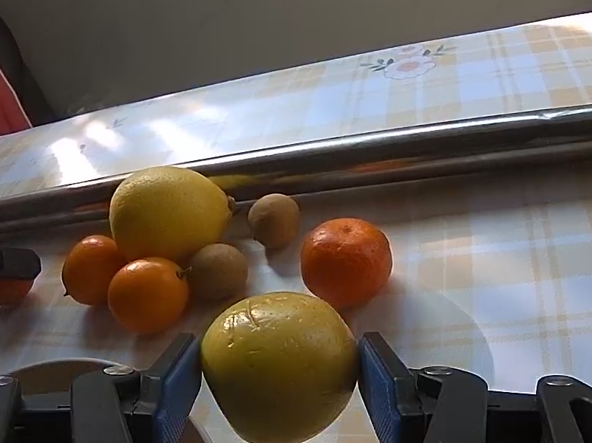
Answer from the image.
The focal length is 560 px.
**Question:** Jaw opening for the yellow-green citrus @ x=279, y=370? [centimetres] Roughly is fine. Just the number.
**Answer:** 4

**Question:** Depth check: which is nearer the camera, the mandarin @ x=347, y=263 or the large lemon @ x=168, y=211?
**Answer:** mandarin

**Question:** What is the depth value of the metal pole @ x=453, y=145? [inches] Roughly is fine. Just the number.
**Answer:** 10

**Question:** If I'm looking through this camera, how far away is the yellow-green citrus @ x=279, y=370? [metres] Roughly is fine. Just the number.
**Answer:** 0.12

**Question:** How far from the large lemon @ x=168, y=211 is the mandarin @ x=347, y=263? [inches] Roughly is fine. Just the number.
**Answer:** 4

